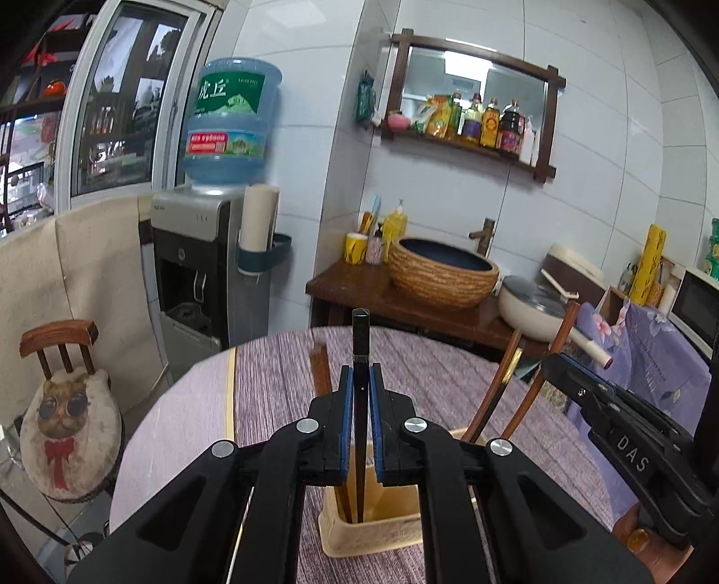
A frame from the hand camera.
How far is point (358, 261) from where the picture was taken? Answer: 107.6 cm
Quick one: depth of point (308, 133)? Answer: 71.2 cm
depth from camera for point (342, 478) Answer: 6.3 cm
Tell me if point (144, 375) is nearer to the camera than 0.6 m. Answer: No
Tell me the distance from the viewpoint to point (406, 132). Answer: 90.7 cm
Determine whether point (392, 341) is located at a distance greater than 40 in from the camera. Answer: No
